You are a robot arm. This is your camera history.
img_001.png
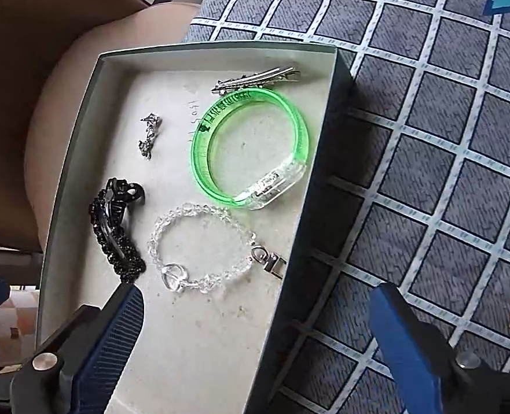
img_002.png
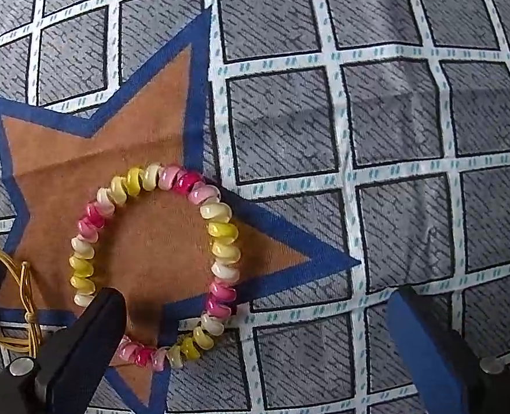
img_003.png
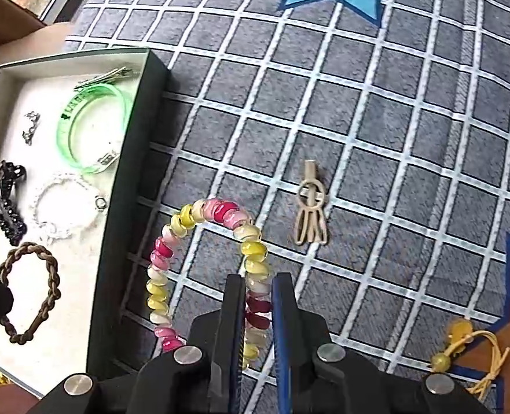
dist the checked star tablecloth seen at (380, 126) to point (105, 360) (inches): 10.6
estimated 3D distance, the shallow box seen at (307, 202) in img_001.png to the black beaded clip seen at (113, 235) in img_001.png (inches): 6.4
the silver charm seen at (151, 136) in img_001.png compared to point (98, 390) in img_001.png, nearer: point (98, 390) in img_001.png
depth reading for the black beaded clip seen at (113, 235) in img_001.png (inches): 10.3
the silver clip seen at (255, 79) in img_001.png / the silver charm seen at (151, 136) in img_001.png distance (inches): 3.8
